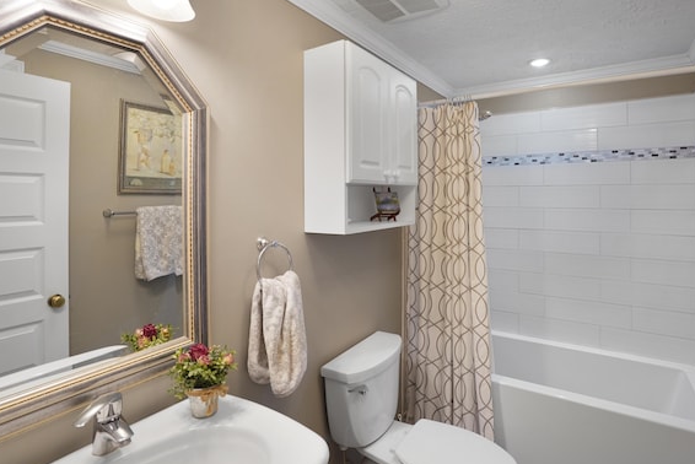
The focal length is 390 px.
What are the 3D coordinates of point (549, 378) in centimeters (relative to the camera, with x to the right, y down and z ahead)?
(143, 104, 279)

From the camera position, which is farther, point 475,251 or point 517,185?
point 517,185

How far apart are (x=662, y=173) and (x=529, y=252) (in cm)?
95

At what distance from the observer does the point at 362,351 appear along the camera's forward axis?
1.92 meters

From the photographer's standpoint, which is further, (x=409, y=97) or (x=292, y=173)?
(x=409, y=97)

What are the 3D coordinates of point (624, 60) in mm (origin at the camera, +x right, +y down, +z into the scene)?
(1767, -1094, 2451)

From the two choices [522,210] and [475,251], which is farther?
[522,210]

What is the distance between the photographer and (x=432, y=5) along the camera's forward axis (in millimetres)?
1746

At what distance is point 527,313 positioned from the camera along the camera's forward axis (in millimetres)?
2967

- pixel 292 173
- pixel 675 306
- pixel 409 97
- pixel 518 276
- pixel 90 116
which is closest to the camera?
pixel 90 116

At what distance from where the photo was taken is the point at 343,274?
1979 mm

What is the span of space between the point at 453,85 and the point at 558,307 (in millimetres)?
1839

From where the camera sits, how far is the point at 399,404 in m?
2.44

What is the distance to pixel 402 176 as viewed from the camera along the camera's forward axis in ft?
6.48

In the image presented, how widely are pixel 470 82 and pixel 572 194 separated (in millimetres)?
1107

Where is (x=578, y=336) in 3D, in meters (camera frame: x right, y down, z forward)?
(1.64, 0.74, 2.78)

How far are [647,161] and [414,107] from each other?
166cm

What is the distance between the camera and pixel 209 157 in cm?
131

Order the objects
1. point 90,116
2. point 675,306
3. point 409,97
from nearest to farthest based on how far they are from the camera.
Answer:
point 90,116 < point 409,97 < point 675,306

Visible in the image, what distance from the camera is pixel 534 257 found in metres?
2.92

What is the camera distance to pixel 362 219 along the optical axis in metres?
2.07

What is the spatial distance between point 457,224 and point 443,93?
1.29m

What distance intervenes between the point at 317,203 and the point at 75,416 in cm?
104
